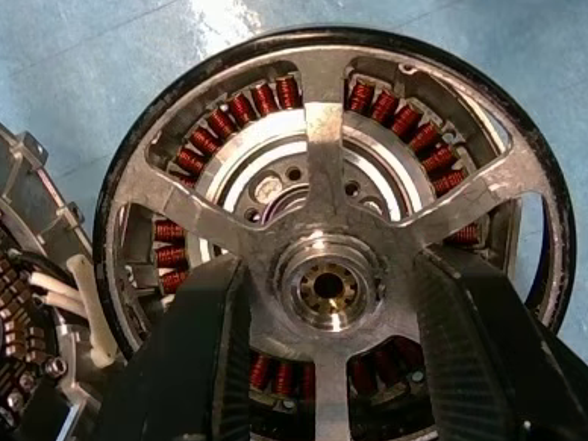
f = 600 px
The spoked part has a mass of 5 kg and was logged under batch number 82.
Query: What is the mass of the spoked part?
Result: 5 kg
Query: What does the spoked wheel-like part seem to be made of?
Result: Grey metal
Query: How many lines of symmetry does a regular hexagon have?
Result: Six
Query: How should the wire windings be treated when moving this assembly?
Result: Avoid scraping or pulling them
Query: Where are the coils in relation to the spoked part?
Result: The coils are underneath the spoked part, showing through its openings.
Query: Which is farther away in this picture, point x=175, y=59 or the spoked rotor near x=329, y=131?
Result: Point x=175, y=59.
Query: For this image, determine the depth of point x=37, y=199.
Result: About 0.115 m.
